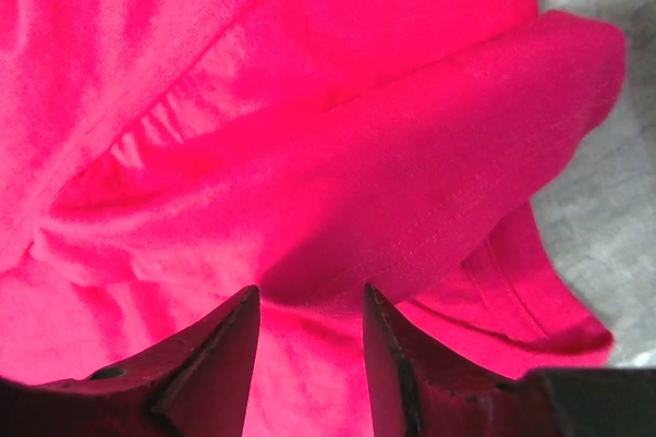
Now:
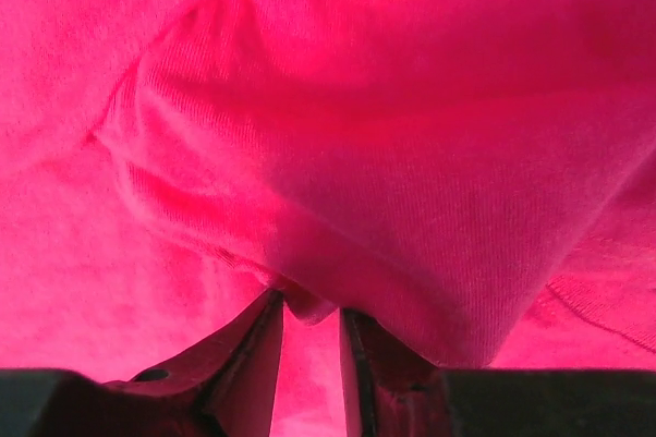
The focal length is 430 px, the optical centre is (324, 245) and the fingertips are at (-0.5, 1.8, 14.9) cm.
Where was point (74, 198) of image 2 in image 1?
[36, 297]
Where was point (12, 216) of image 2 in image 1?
out of view
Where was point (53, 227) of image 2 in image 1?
[26, 320]
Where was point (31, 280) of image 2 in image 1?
[14, 365]
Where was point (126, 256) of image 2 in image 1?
[74, 336]
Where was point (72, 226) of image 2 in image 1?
[37, 318]
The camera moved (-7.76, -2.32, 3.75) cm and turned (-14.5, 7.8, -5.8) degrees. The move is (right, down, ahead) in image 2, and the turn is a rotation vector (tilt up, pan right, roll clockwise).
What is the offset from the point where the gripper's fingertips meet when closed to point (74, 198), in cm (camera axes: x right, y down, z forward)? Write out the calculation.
In image 1: (36, 297)
Lens distortion: small
With the camera's turn undone = (36, 297) rotated by (14.5, -7.8, 5.8) degrees = (-60, 151)
Parallax in x = -60 - 74 = -134 px
Pixels from centre = -60 - 324 = -384 px
Depth = (focal length · move right - pixels from centre · move ahead) / parallax = (430 · (-7.76) - (-384) · 3.75) / (-134) = (-3336.8 - (-1440)) / (-134) = -1896.8 / (-134) = 14.2 cm
Right of the camera ≈ -8.4 cm
Down from the camera ≈ -1.6 cm
From the fingertips = (right, down, depth) - fingertips = (-8.4, -1.6, 14.2) - (-0.5, 1.8, 14.9) = (-7.9, -3.4, -0.7) cm
Between the fingers? no
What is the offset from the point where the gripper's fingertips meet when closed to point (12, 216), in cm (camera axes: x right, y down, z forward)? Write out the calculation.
In image 1: out of view, so can't triangulate
Depth ≈ 14.4 cm
Right of the camera ≈ -10.6 cm
Down from the camera ≈ -1.0 cm
From the fingertips = (right, down, depth) - fingertips = (-10.6, -1.0, 14.4) - (-0.5, 1.8, 14.9) = (-10.1, -2.8, -0.5) cm
Between the fingers? no
